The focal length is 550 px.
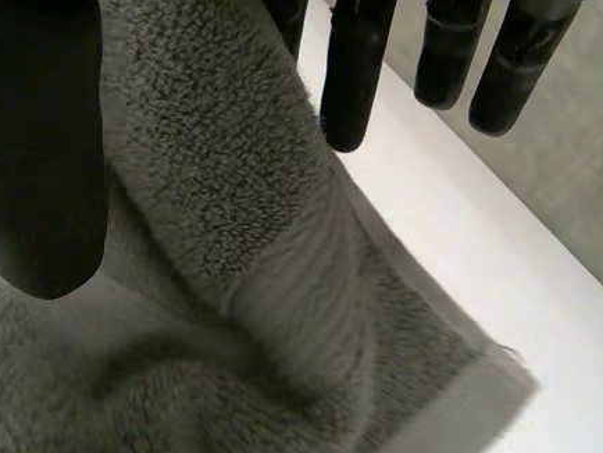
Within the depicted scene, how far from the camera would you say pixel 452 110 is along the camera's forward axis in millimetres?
732

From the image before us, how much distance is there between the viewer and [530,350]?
0.372 meters

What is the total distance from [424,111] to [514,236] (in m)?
0.238

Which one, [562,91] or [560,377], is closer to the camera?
[560,377]

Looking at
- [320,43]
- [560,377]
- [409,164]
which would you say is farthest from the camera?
[320,43]

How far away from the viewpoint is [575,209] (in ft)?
2.062

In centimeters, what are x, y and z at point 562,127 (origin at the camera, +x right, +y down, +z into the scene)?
(29.8, -11.4, 64.4)

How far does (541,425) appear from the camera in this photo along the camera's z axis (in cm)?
30.3

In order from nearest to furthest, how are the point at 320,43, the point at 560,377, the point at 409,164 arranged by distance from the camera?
1. the point at 560,377
2. the point at 409,164
3. the point at 320,43

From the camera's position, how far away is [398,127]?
1.965ft

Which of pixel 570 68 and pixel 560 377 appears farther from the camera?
pixel 570 68

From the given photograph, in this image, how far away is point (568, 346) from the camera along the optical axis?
0.419m

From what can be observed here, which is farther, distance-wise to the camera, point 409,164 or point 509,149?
point 509,149

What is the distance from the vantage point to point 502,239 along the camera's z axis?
1.721ft

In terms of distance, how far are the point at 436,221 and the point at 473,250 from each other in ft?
0.126

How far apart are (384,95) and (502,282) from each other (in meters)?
0.311

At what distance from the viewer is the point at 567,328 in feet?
1.469

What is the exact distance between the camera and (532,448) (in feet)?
0.914

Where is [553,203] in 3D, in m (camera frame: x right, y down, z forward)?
(0.291, -0.026, 0.645)

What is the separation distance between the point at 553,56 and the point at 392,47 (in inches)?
9.08

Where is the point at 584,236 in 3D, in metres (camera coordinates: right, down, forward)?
(0.315, 0.012, 0.621)

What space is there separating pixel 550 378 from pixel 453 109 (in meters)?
0.452

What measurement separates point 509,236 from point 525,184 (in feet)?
0.501
